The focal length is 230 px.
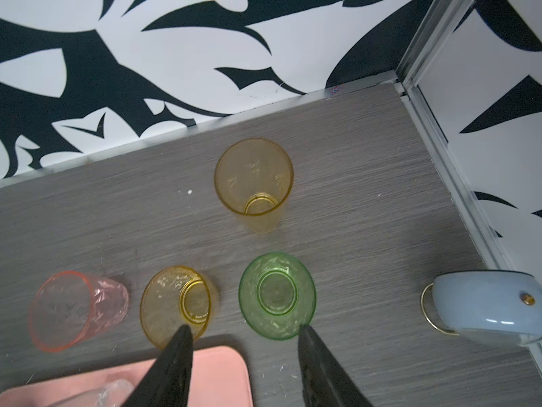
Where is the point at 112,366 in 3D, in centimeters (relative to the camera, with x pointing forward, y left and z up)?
(30.7, 23.2, -22.3)

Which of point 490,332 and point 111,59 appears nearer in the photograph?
point 490,332

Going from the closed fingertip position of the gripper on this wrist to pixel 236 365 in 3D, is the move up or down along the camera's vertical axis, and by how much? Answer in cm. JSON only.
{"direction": "down", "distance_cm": 15.4}

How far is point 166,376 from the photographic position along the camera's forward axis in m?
0.06

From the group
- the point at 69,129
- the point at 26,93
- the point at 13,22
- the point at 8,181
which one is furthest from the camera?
the point at 8,181

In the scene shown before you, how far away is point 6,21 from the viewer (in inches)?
9.26

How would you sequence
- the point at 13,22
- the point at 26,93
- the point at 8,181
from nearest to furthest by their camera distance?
the point at 13,22, the point at 26,93, the point at 8,181

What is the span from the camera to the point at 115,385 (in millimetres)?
297

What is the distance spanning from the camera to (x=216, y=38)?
0.33 m

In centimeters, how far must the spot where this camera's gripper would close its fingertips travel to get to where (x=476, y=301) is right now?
26.9

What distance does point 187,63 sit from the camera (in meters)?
0.34

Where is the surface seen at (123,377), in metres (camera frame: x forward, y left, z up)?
(0.302, 0.211, -0.232)

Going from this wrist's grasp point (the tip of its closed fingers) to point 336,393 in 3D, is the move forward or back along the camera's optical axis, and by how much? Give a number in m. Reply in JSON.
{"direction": "back", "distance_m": 0.029}

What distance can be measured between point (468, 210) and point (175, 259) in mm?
479

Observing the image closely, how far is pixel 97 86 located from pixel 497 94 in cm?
58.0

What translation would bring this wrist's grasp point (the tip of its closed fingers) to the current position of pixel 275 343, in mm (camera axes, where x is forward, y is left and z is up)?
(221, -16, -129)

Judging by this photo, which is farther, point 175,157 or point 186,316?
point 175,157

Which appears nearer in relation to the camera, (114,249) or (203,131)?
(114,249)

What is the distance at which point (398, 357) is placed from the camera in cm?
30.8

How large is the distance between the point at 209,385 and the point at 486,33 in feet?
1.90

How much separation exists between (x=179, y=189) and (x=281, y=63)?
0.27 metres

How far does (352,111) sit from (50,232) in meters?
0.58

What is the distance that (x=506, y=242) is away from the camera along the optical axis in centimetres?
38.2

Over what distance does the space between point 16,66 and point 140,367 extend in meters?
0.43

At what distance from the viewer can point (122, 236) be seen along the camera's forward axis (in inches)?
14.37

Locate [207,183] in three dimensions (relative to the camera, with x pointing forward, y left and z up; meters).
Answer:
(0.390, 0.115, 0.032)

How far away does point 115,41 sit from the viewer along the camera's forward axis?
0.29m
